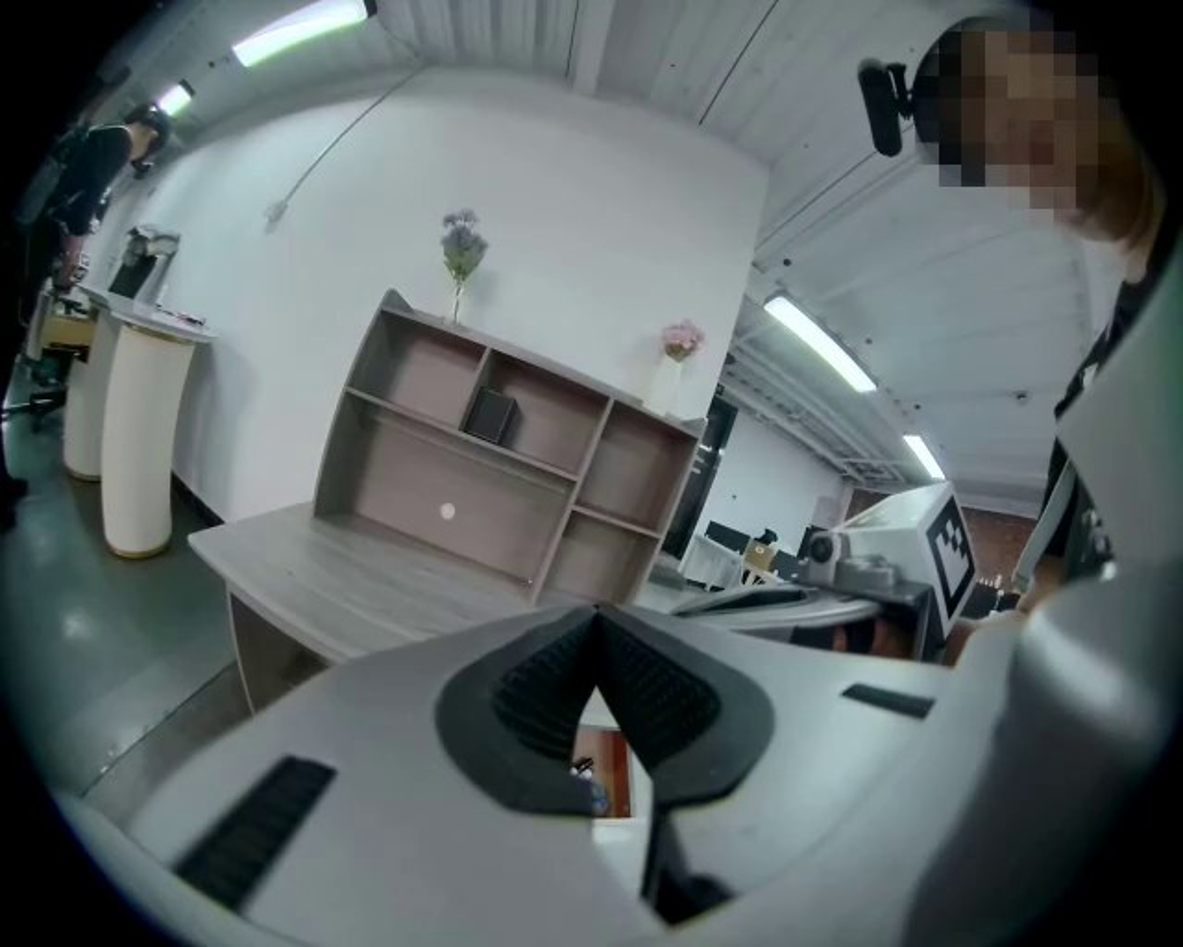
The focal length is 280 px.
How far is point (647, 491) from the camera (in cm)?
57.1
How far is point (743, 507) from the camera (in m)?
2.973
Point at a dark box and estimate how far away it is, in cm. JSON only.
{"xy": [488, 417], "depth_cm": 44.6}
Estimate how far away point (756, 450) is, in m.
2.949
